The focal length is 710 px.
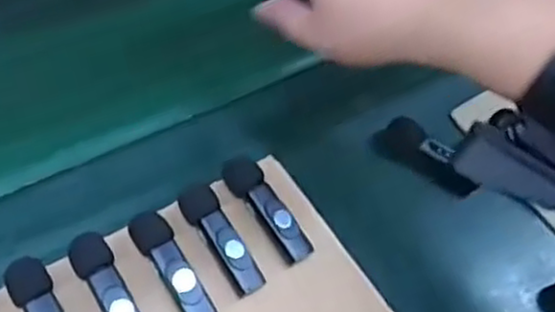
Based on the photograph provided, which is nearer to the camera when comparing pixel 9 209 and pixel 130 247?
pixel 130 247

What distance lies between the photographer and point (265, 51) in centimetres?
46.8

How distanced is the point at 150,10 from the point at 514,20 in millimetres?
249

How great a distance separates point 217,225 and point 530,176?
15.5cm

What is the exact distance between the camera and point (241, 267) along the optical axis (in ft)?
1.164

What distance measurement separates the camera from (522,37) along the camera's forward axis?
33.4 cm

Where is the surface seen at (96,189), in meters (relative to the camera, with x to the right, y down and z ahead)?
(-0.104, 0.020, 0.402)

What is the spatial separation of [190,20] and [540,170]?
247mm

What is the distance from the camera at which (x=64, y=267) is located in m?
0.335

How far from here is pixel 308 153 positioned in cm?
46.5

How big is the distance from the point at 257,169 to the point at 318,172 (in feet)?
0.300

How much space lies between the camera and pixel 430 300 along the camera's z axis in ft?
1.558

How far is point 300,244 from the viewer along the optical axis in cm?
37.1

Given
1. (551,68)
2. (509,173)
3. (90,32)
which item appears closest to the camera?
(551,68)

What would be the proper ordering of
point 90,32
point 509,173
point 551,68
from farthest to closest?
point 90,32, point 509,173, point 551,68

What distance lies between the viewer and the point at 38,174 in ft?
1.334

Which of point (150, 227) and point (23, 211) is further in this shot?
point (23, 211)

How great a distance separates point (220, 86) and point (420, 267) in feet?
0.574

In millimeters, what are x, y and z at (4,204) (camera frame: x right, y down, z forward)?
(-155, 27, 391)

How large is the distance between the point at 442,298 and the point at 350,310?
12.6cm

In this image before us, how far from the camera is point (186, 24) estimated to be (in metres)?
0.482

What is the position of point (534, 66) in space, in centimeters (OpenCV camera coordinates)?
(11.4, -4.0, 33.0)

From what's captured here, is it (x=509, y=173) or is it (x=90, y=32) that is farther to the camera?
(x=90, y=32)
